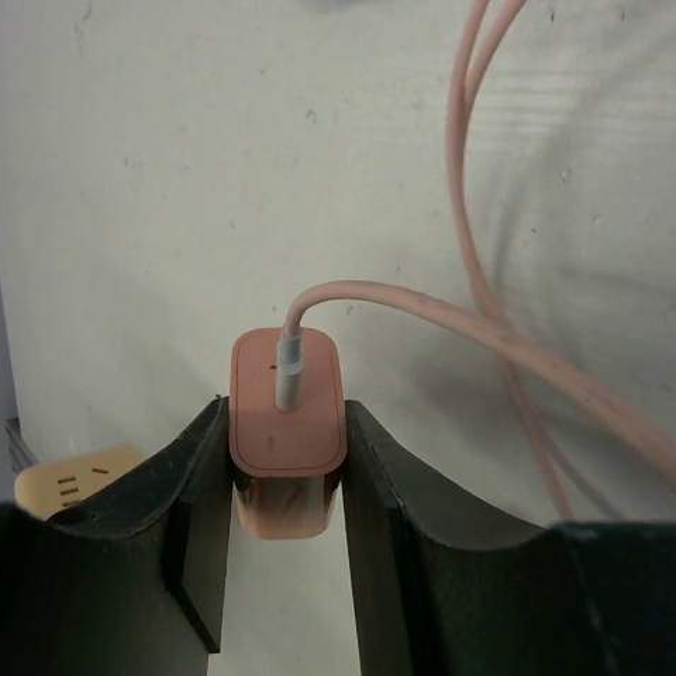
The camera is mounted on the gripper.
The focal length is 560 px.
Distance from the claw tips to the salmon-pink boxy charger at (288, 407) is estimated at 0.018 m.
